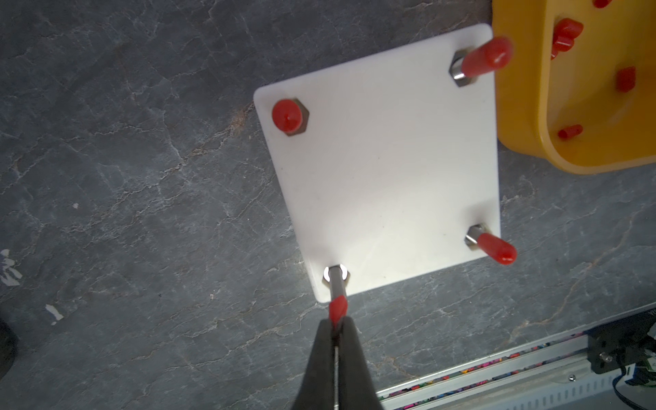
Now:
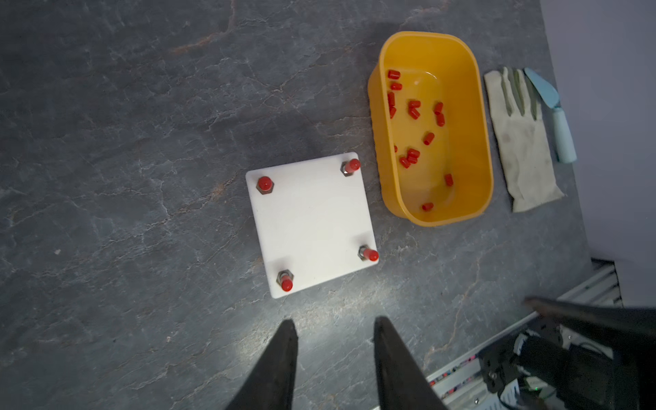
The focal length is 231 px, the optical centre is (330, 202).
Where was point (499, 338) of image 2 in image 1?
[628, 315]
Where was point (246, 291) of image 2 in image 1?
[289, 251]
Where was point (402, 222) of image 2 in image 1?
[518, 160]
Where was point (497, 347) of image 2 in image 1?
[624, 328]
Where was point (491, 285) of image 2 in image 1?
[643, 250]
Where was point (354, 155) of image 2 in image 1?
[487, 33]
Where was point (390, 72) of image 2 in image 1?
out of view
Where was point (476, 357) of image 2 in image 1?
[584, 333]
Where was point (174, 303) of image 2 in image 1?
[210, 262]
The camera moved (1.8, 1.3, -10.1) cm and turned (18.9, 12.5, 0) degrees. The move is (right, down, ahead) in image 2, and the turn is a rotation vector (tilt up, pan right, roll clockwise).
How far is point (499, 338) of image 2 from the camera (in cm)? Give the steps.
In image 1: (628, 315)
Lens distortion: small, but non-square pixels can throw off triangulation
Depth ≈ 41.6 cm
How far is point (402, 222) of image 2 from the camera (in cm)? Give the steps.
In image 1: (518, 160)
Lens distortion: small
Corrected for the turn = (518, 160) rotated by (-18.9, -12.5, 0) degrees = (445, 238)
Shift in x = 445 - 402 = 43 px
Pixels from centre = 445 - 330 = 115 px
Depth = (focal length × move right - pixels from centre × move ahead) / shift = (231 × 1.8 - 115 × (-10.1)) / 43 = (415.8 - (-1161.5)) / 43 = 1577.3 / 43 = 36.7 cm
